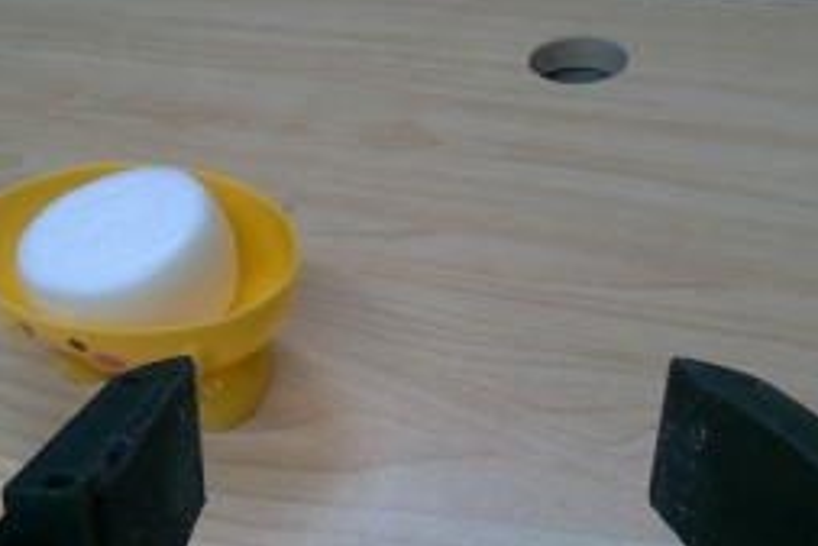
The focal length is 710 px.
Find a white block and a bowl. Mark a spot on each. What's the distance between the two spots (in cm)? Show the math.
White block: at (130, 243), depth ≈ 20.8 cm
Bowl: at (130, 321), depth ≈ 20.3 cm
Offset in the image plane ≈ 2.3 cm
Depth offset = 20.8 - 20.3 = 0.5 cm
Straight-line distance = √(offset in the image plane² + depth offset²) = √(2.3² + 0.5²) = 2.4 cm
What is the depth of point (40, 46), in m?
0.460
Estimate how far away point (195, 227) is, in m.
0.211
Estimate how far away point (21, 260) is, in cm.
21.2
